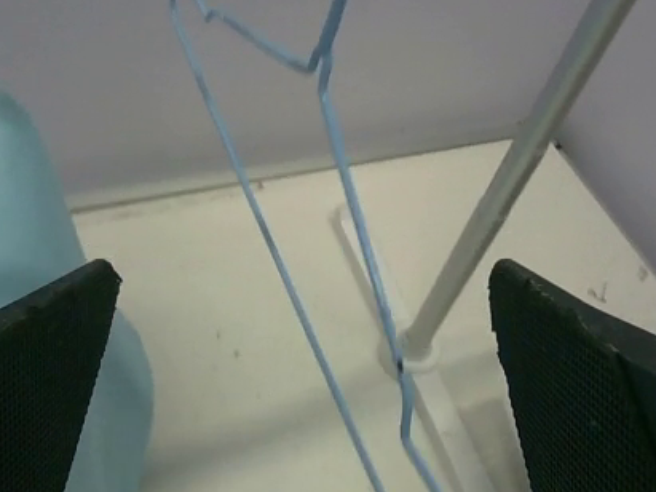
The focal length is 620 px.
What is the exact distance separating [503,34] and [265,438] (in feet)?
1.779

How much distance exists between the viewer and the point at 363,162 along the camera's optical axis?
811mm

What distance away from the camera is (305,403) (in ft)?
1.995

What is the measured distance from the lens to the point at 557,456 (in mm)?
111

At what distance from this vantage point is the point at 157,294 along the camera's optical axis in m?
0.645

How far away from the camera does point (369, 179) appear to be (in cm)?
79.4

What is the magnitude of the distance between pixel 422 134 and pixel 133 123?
0.395 m

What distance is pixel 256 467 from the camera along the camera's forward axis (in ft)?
1.859

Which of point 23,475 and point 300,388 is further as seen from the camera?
point 300,388

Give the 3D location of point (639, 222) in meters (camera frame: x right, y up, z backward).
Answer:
(0.427, 0.032, -0.848)

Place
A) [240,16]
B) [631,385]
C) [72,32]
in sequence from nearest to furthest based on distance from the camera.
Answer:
[631,385] → [72,32] → [240,16]

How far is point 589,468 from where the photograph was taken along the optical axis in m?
0.098

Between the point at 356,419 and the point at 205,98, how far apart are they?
0.356 m

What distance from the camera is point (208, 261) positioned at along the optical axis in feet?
2.230

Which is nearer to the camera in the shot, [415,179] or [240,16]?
[240,16]

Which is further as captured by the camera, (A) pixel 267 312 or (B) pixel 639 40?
(B) pixel 639 40

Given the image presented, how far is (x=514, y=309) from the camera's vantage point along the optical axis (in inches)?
5.27

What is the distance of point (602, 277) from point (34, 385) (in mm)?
767

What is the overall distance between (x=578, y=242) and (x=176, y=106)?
52.4 centimetres

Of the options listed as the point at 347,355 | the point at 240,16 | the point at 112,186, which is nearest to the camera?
the point at 240,16

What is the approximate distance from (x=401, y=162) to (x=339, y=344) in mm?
288

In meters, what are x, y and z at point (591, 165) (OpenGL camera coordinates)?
(0.388, 0.119, -0.906)

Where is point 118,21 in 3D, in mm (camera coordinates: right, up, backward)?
(-190, 203, -549)
